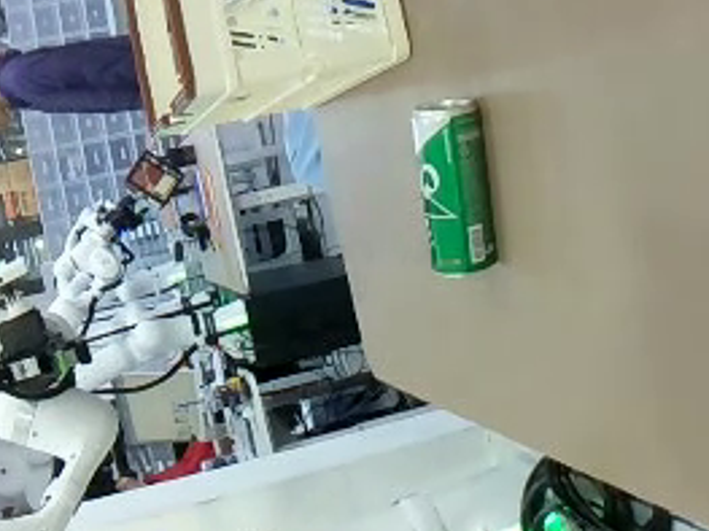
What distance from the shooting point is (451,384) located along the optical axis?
3.009 ft

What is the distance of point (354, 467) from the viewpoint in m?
1.921

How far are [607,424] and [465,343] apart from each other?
246 mm

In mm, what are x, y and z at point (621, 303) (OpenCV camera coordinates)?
(162, 23, 576)

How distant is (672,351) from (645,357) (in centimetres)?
3.2

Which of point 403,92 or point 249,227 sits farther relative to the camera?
point 249,227

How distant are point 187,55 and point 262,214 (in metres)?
3.066

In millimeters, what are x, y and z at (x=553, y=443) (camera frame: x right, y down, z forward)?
(149, 134, 715)

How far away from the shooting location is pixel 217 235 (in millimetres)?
3388

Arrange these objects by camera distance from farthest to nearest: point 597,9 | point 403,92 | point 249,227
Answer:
point 249,227, point 403,92, point 597,9

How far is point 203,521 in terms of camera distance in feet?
5.980

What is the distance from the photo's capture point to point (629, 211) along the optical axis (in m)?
0.545

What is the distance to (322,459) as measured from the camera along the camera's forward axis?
1.977 metres

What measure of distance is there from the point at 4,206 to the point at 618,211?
5.854 metres

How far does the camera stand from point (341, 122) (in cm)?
110.9

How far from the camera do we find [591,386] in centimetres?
63.6

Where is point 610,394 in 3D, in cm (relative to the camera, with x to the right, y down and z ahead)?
(16.5, 8.4, 61.1)

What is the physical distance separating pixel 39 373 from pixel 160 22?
444 millimetres

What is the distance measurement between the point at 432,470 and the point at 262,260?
80.23 inches

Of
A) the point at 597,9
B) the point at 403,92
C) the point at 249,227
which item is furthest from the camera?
the point at 249,227

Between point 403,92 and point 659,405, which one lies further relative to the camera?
point 403,92

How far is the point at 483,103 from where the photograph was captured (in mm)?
716
